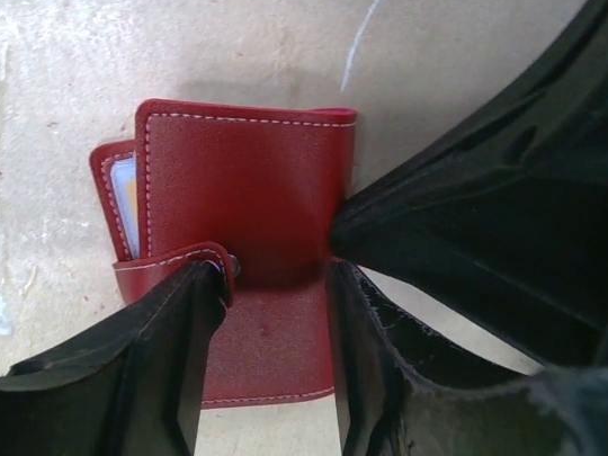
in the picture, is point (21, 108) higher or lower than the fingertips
Higher.

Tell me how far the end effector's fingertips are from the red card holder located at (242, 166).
3.4 centimetres.

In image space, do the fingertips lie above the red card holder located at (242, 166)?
No.

